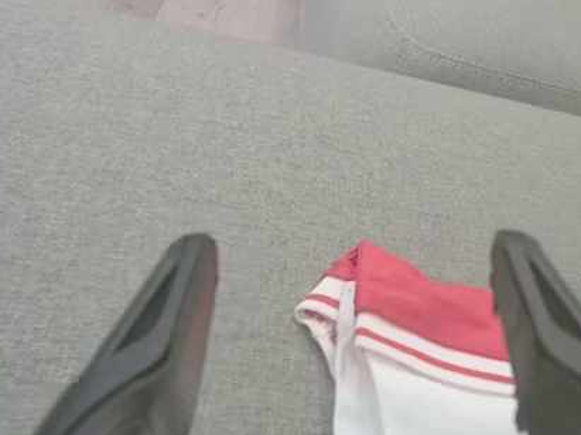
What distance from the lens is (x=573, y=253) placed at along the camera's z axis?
1.027ft

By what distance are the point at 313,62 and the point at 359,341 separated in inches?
10.62

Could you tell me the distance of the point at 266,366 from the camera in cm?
23.0

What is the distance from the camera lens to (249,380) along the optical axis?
0.225m

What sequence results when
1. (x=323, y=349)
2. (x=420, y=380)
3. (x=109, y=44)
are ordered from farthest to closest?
(x=109, y=44)
(x=323, y=349)
(x=420, y=380)

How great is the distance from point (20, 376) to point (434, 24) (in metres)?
0.546

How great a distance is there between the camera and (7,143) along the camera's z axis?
0.294 meters

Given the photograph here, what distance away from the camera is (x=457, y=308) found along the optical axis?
23.8 cm

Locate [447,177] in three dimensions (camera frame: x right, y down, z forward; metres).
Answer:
(0.079, -0.020, 0.343)

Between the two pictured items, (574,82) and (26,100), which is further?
(574,82)

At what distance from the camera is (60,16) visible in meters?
0.415

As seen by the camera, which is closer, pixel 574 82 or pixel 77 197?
pixel 77 197

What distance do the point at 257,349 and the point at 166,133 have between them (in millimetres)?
130

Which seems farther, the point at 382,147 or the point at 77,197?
the point at 382,147

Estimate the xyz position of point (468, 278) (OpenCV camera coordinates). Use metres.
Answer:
(0.074, 0.026, 0.283)

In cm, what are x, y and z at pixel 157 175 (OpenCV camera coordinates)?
(-5.5, -1.8, 29.5)

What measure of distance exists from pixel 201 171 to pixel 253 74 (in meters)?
0.116

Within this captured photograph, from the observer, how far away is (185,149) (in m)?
0.314

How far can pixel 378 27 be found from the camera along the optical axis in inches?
26.56

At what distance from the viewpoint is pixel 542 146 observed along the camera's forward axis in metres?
0.404

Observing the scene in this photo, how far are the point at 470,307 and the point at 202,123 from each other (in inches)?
6.33

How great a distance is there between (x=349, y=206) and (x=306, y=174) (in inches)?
1.09

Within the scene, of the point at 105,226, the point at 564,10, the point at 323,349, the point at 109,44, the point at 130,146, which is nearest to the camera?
the point at 323,349
